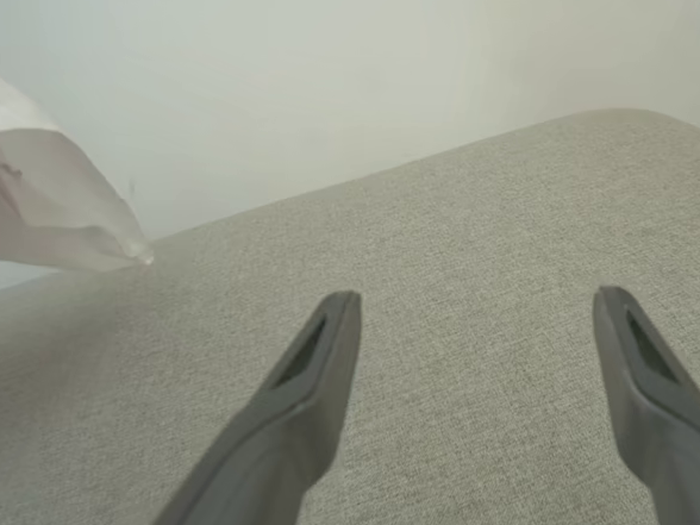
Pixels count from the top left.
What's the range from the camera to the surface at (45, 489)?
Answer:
~27.1 cm
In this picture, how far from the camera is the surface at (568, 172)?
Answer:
~38.8 cm
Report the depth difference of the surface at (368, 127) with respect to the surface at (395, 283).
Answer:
~32.7 cm
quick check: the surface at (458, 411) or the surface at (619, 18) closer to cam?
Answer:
the surface at (458, 411)
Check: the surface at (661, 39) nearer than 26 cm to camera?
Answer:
no
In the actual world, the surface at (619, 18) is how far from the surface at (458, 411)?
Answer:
~56.1 cm
